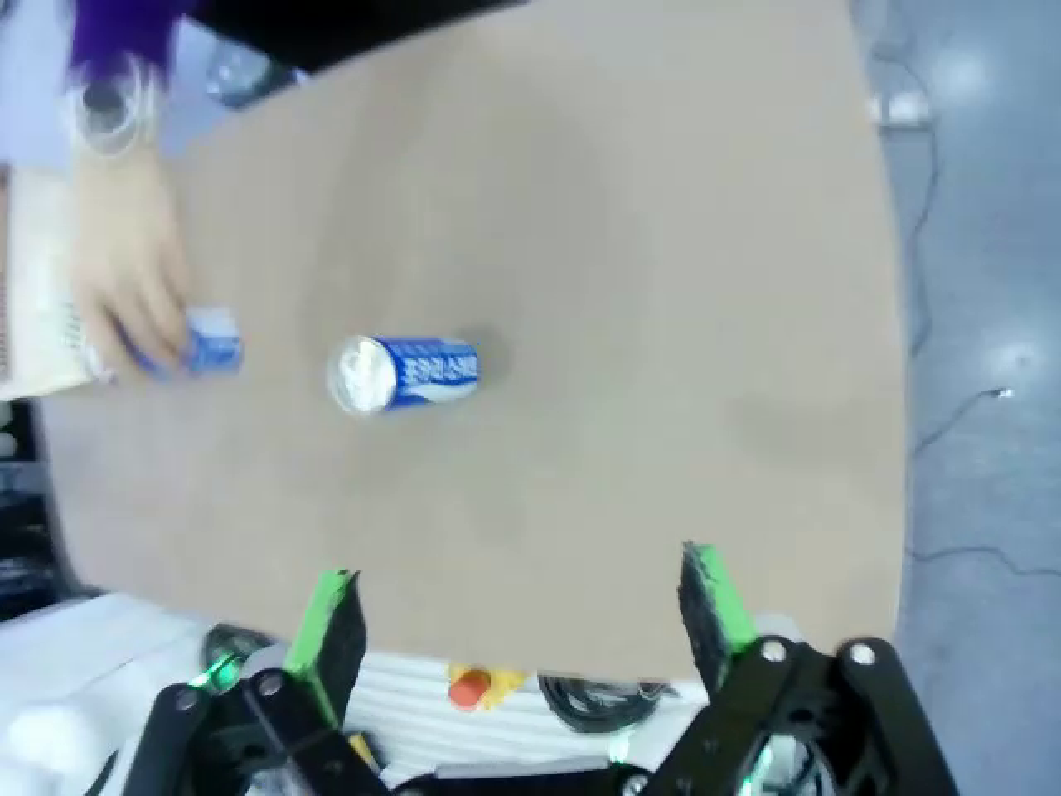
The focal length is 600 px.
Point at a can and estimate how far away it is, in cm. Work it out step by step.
Pixel: (377, 373)
Endpoints: (403, 339), (403, 407)
Apparent size = 407 - 339 = 68 px
True size ~ 4.5 cm
Depth = focal length * true size / apparent size = 600 * 4.5 / 68 = 39.7 cm
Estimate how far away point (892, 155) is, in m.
1.031
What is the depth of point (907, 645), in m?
1.118
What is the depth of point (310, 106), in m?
0.525
